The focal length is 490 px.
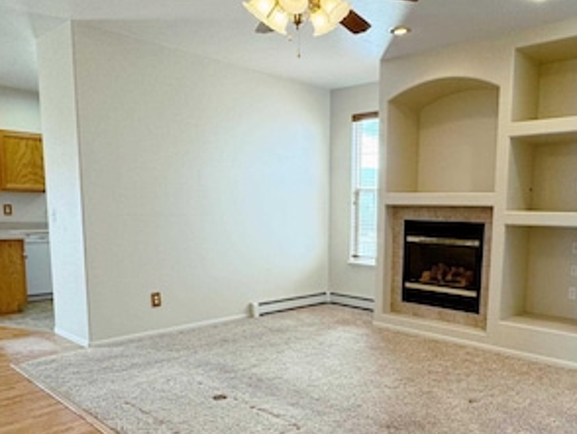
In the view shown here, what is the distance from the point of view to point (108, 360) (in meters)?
4.02

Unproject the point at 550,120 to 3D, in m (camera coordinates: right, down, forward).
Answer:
(2.07, -0.74, 3.72)

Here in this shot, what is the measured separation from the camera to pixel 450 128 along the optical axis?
16.2 feet

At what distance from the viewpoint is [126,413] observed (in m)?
2.96

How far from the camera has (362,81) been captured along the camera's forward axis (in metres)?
5.80

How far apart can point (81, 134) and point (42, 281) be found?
3171 mm

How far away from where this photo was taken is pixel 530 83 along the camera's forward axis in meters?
4.12

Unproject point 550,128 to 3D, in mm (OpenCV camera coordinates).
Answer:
(2058, -677, 3688)

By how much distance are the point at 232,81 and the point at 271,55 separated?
0.59 meters

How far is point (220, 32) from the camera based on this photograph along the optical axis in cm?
441

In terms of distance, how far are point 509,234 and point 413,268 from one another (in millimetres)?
1126

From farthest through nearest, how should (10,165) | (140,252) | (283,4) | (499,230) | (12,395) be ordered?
(10,165) > (140,252) > (499,230) > (12,395) > (283,4)

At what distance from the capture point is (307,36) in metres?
4.32

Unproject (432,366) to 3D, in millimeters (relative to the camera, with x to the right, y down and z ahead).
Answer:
(1146, 1175, 3621)

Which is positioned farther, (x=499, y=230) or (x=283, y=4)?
(x=499, y=230)

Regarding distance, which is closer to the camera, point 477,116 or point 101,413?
point 101,413

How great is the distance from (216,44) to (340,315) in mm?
2996

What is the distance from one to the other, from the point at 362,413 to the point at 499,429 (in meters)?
0.79

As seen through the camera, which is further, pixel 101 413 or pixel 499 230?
pixel 499 230

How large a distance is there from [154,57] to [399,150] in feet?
7.88

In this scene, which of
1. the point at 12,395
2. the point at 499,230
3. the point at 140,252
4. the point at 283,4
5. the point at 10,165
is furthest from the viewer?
the point at 10,165

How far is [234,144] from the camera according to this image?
5.40 meters

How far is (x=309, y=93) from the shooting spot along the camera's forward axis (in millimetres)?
6085
